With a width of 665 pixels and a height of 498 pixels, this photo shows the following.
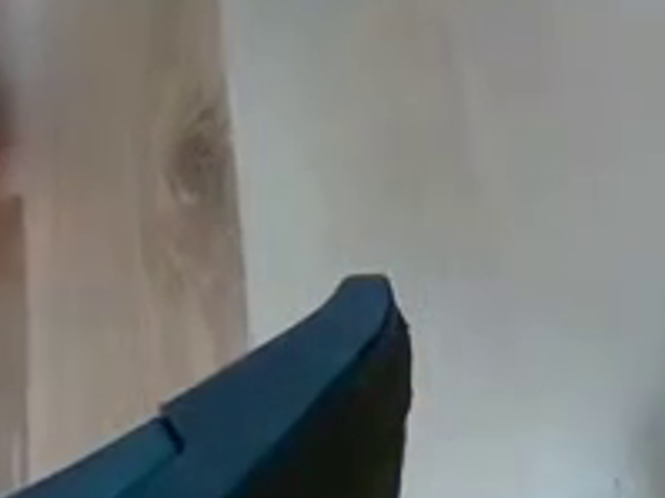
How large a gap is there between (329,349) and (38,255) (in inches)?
5.44

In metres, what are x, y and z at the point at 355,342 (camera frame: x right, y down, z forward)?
(0.002, 0.007, 0.090)

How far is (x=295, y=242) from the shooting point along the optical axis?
0.637 ft

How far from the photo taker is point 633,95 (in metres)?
0.17

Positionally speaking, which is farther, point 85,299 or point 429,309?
point 85,299

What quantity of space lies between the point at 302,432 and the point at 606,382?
0.10 m

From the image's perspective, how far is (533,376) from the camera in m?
0.17

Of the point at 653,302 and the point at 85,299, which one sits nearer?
the point at 653,302

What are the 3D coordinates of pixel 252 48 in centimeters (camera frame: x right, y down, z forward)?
(-1.4, -3.8, 20.8)

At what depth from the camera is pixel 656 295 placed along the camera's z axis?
0.539 ft

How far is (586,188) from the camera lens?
0.17 meters

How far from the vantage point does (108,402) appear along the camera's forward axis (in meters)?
0.20

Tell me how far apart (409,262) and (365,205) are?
0.53 inches

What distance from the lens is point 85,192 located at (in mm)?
216

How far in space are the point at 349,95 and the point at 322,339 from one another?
111mm

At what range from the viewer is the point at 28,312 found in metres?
0.21

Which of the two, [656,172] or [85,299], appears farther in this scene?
[85,299]

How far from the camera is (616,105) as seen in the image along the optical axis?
0.571 feet

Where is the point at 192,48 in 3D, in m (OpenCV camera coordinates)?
(-0.026, -0.038, 0.214)

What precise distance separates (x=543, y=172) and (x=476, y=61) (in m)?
0.03

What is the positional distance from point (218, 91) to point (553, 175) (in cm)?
6.8
